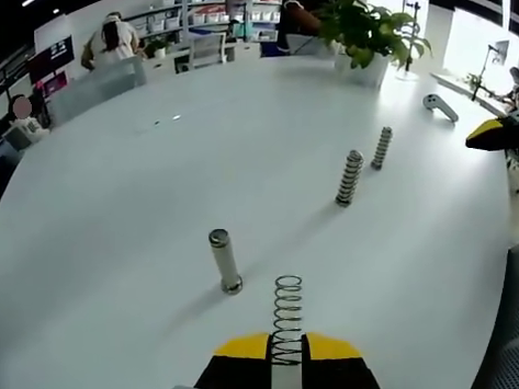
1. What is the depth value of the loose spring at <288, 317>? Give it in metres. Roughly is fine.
Approximately 0.15 metres.
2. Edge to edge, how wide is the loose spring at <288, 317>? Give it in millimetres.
Something like 19 millimetres.
